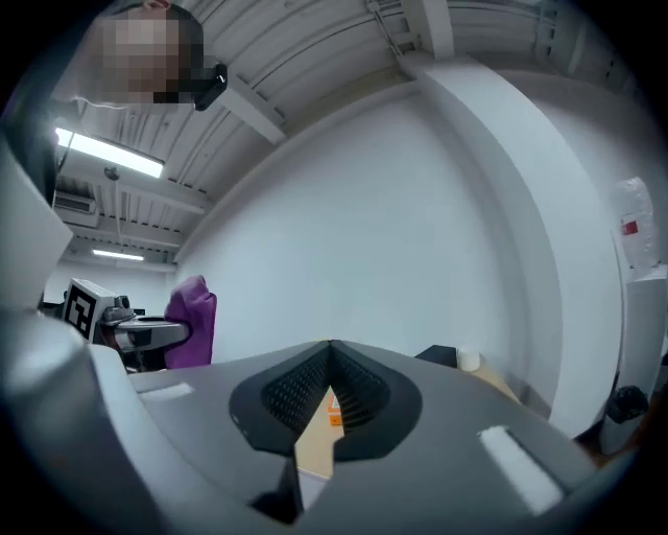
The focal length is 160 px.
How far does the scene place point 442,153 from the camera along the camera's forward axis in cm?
68.4

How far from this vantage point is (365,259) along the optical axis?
2.797 feet

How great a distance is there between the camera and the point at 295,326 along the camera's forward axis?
3.324 ft

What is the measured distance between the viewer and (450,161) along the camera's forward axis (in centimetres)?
66.5

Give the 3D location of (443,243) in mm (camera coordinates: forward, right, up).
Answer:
(681, 528, 105)

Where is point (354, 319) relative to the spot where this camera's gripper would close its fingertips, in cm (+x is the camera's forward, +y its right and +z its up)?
(74.2, 11.4, -24.6)

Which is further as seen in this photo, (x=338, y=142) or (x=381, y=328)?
(x=338, y=142)

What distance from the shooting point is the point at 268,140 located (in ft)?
4.049

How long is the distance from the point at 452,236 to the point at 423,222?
0.534ft

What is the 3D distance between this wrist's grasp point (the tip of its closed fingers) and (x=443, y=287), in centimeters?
76.6

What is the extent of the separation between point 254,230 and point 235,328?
972mm

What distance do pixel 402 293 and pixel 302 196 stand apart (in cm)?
93.2

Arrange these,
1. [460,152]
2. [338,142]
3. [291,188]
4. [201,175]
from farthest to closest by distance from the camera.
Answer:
[201,175] > [291,188] > [338,142] > [460,152]

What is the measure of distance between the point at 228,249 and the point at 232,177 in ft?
2.753

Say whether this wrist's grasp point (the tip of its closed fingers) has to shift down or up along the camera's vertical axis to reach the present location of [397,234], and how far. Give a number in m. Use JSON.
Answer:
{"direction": "up", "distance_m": 0.215}

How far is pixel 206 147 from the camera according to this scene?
1154 millimetres

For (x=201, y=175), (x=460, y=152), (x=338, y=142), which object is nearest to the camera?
(x=460, y=152)

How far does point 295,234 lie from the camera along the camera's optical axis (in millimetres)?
1090

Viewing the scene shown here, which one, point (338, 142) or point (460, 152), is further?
point (338, 142)

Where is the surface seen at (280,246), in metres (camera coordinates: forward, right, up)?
(1.147, -0.414, 0.146)

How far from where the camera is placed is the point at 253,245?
1.299 meters

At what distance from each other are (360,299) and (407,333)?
30.3 cm

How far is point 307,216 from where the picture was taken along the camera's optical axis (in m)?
1.056

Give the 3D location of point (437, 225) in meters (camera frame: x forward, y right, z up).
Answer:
(0.696, 0.514, 0.202)

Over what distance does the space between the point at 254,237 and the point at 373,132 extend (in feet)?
4.125

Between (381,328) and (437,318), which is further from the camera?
(381,328)

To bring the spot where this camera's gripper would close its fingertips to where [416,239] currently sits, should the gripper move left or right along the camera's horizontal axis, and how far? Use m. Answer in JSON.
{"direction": "right", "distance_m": 0.420}
